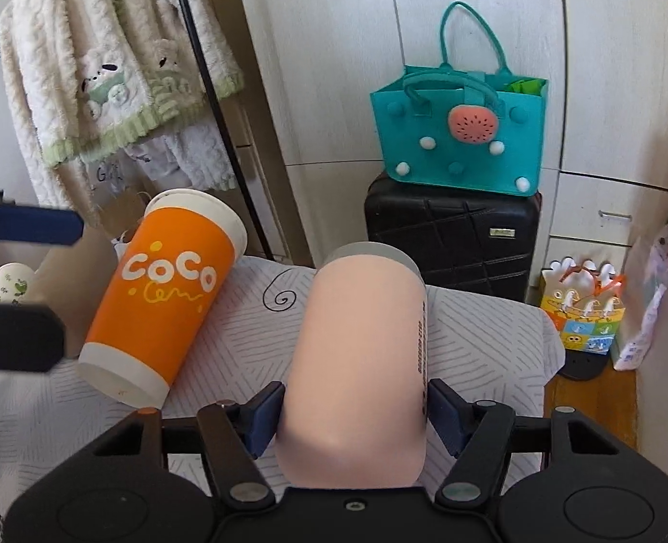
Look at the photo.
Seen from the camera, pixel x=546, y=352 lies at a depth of 18.6 centimetres.
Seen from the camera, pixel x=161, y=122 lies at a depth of 65.0 centimetres.
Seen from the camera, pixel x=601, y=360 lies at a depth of 79.5 centimetres.
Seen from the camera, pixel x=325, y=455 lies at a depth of 10.4 centimetres.
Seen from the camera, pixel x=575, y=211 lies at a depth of 73.6 centimetres.
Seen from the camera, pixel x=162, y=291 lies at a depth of 19.2 centimetres.
